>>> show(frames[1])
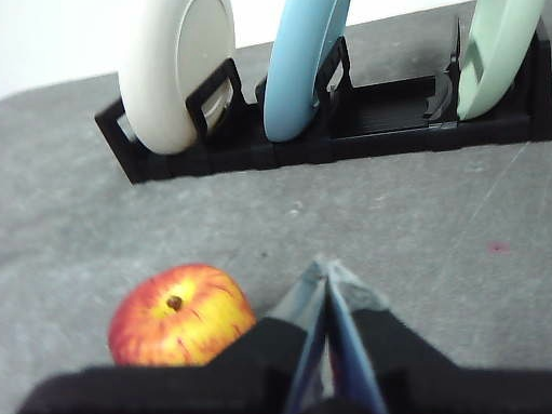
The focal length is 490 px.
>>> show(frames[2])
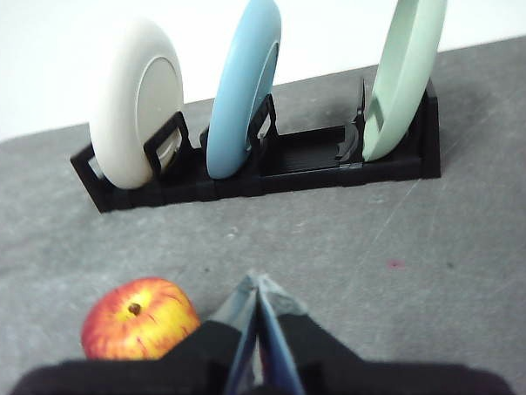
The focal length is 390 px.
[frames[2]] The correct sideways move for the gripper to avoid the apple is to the right.
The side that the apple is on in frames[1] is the left.
